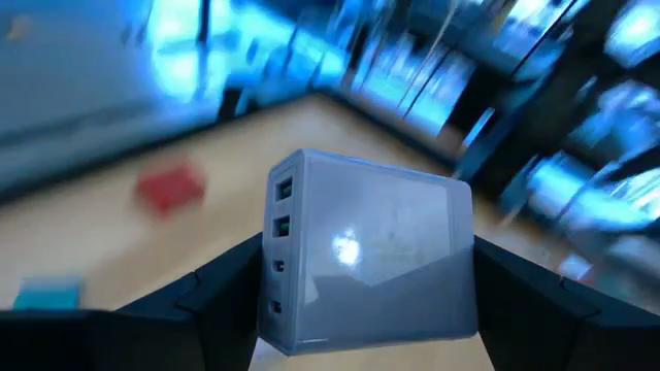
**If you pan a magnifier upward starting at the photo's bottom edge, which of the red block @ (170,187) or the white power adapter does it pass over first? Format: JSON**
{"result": "the white power adapter"}

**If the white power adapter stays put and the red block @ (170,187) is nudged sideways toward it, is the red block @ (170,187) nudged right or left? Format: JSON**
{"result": "right"}

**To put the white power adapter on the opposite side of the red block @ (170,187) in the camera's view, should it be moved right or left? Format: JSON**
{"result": "left"}

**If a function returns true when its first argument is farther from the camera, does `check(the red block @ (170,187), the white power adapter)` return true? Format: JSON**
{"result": "yes"}

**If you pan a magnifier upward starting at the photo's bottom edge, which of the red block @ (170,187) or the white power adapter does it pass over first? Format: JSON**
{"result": "the white power adapter"}

